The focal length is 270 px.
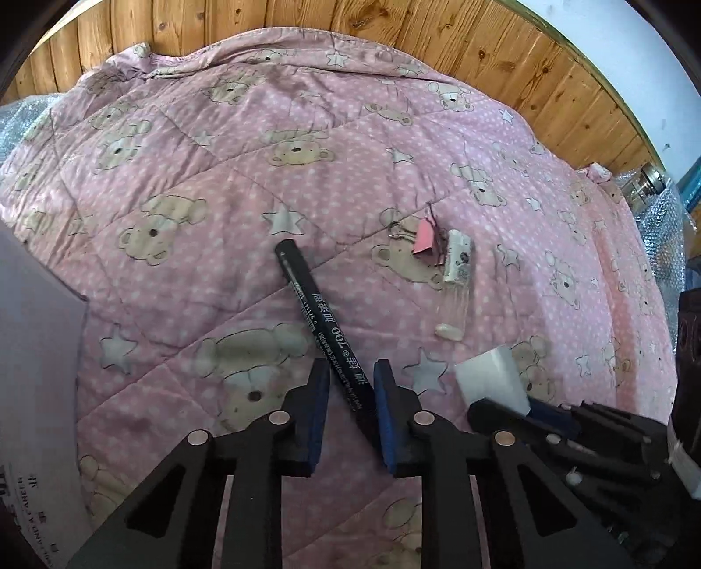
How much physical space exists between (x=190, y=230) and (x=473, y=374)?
18.8 cm

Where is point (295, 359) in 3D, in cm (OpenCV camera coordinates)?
(-2.8, 3.1, 13.0)

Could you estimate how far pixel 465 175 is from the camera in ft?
0.756

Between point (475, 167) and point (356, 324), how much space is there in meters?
0.223

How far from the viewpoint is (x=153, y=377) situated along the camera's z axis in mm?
108

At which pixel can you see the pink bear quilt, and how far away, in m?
(219, 175), 0.168 m

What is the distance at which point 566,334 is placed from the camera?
7.08 inches

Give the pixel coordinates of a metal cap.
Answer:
[656, 182]

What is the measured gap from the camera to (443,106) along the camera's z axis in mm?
270

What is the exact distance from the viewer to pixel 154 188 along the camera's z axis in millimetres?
152

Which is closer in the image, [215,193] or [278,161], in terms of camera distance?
[215,193]

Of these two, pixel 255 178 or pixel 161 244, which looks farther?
pixel 255 178

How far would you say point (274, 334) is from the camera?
0.435 ft

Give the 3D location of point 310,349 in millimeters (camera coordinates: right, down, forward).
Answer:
(-20, 27, 134)

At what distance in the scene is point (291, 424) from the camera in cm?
7.4

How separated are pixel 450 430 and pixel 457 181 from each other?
22.3cm

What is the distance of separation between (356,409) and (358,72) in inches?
14.60

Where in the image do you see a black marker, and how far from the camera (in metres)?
(316, 307), 0.135 metres

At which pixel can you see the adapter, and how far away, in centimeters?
(491, 377), 11.9 centimeters

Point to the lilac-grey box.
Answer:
(35, 350)

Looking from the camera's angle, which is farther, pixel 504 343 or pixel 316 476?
pixel 504 343

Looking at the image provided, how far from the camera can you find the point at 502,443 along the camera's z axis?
61 millimetres
